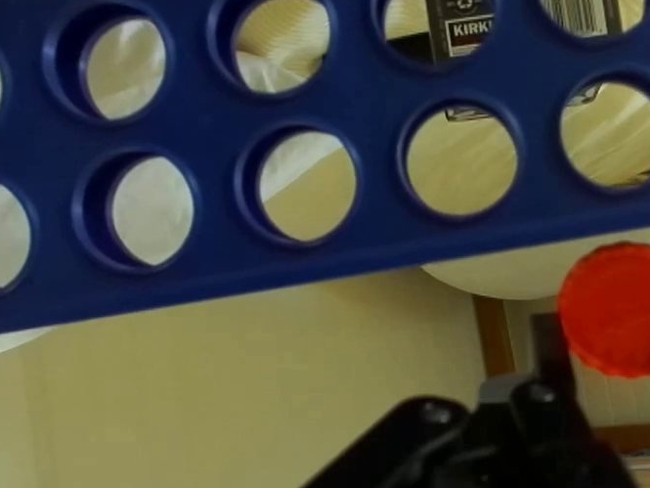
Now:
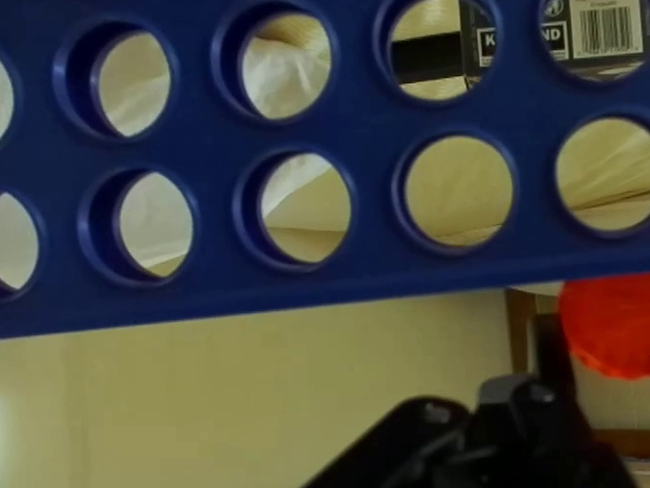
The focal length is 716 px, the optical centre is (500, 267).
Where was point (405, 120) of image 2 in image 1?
[405, 89]
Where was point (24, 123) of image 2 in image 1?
[13, 109]
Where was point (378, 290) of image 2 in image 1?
[390, 260]
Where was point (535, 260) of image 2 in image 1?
[545, 221]
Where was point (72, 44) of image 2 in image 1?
[62, 26]
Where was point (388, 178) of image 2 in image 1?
[392, 147]
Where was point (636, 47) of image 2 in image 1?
[600, 29]
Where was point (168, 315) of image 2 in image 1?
[177, 300]
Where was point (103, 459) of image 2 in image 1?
out of view
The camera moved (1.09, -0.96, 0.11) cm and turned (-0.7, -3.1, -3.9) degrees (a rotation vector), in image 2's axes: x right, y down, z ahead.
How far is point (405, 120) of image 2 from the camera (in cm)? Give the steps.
In image 1: (405, 89)
Lens distortion: small
Corrected for the turn = (405, 89) rotated by (0.7, 3.1, 3.9) degrees = (456, 76)
Parallax in x = 456 - 405 = 51 px
Pixels from centre = 456 - 500 = -44 px
Depth = (focal length * move right - pixels from centre * move ahead) / parallax = (716 * 1.09 - (-44) * 0.11) / 51 = (780.44 - (-4.84)) / 51 = 785.28 / 51 = 15.4 cm
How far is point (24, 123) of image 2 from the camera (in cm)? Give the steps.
In image 1: (13, 109)
Lens distortion: small
Corrected for the turn = (13, 109) rotated by (0.7, 3.1, 3.9) degrees = (78, 75)
Parallax in x = 78 - 24 = 54 px
Pixels from centre = 78 - 500 = -422 px
Depth = (focal length * move right - pixels from centre * move ahead) / parallax = (716 * 1.09 - (-422) * 0.11) / 54 = (780.44 - (-46.42)) / 54 = 826.86 / 54 = 15.3 cm
